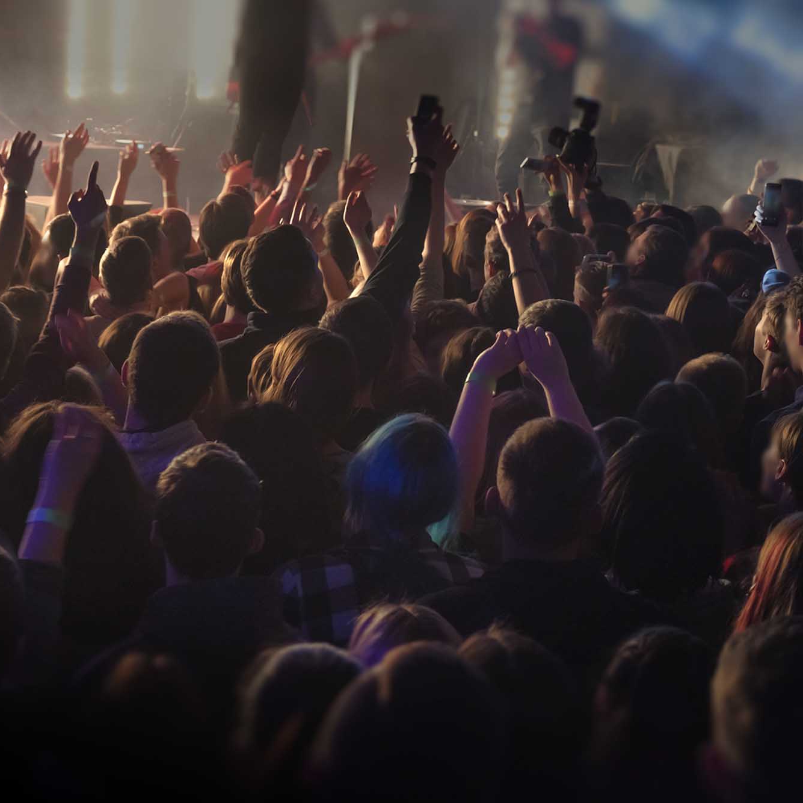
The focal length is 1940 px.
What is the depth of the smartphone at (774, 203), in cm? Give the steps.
Opposite edges: (771, 182), (773, 226)
Real size parallel to the image plane ≈ 14.5 cm
Size in pixels = √((773 - 771)² + (226 - 182)²) = 44 px
Distance from the camera = focal length · real size / size in pixels = 1940 · 14.5 / 44 = 639.3 cm
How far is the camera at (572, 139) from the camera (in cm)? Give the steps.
Opposite edges: (575, 96), (575, 168)
Real size parallel to the image plane ≈ 26.8 cm
Size in pixels = 168 - 96 = 72 px
Distance from the camera = focal length · real size / size in pixels = 1940 · 26.8 / 72 = 722.1 cm
